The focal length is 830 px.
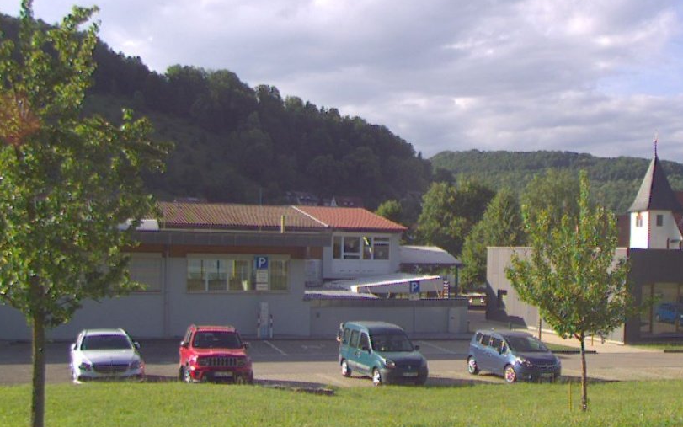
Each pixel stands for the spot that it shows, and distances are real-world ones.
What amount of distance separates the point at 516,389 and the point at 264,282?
19.3 meters

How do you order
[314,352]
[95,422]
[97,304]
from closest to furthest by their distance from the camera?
1. [95,422]
2. [314,352]
3. [97,304]

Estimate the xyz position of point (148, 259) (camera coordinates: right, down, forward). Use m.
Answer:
(-8.74, 2.05, 37.89)

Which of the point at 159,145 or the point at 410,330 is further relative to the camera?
the point at 410,330

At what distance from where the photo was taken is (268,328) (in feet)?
128

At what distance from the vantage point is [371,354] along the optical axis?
24.9 meters

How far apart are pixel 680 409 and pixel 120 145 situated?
9.58 metres

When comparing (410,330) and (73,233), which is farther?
(410,330)

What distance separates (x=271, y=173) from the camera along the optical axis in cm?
3966

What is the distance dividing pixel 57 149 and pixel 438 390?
45.0 ft

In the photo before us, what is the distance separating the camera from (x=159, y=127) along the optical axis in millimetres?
12825

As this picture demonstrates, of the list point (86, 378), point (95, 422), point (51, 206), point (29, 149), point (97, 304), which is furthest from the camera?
point (97, 304)

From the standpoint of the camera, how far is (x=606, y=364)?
30.5m

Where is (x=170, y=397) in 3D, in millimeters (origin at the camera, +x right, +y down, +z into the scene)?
(-3167, 3299, 15258)

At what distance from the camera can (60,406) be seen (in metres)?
14.2

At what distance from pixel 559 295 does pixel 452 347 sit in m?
21.1

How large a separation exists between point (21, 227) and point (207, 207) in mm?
50052

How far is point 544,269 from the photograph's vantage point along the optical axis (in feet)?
49.6

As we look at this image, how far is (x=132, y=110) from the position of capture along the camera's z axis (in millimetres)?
12737

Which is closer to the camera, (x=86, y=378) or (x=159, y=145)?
(x=159, y=145)

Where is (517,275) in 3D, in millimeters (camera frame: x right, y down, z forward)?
(3457, 1182, 16116)

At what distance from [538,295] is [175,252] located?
25229 mm

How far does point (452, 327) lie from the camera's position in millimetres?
42821
